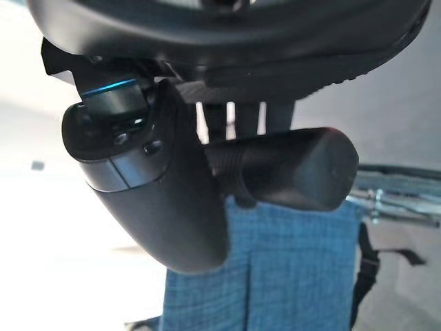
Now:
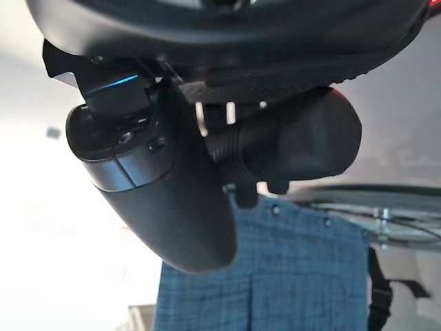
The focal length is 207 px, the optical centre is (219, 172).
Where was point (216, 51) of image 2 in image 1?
on the gripper
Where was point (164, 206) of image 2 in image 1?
on the gripper
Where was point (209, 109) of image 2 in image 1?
moved
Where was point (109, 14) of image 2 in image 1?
on the gripper
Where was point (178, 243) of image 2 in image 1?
on the gripper
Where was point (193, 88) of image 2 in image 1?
on the gripper
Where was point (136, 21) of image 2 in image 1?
on the gripper
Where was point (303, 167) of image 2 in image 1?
on the gripper
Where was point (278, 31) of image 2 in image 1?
on the gripper
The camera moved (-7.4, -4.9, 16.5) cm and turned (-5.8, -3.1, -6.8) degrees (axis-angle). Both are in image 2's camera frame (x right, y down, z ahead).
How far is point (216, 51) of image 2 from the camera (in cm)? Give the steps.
Match in image 1: it moves with the camera, so can't triangulate
Depth by eye ≈ 4.7 cm
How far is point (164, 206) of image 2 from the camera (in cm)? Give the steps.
Match in image 1: it moves with the camera, so can't triangulate
Depth by eye ≈ 6.9 cm
